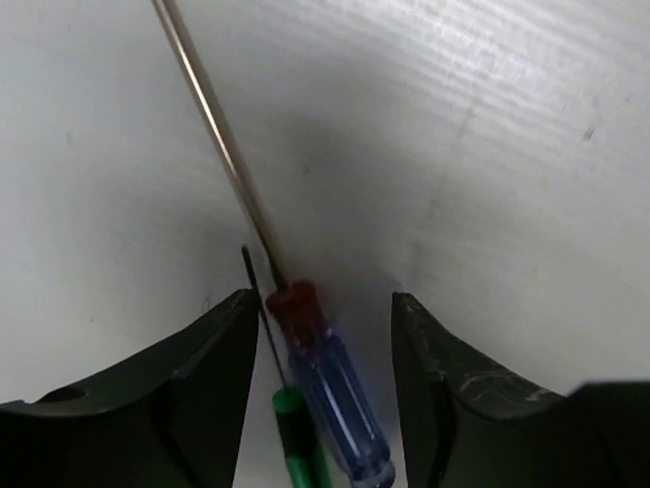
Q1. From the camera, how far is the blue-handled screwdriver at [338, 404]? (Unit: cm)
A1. around 15.5 cm

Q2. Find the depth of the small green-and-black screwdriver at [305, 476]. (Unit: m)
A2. around 0.163 m

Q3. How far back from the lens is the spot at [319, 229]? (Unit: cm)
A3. around 14.8 cm

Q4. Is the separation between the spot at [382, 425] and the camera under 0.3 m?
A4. yes

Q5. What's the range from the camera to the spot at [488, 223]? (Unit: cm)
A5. around 14.4 cm

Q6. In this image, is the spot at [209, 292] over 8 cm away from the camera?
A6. yes

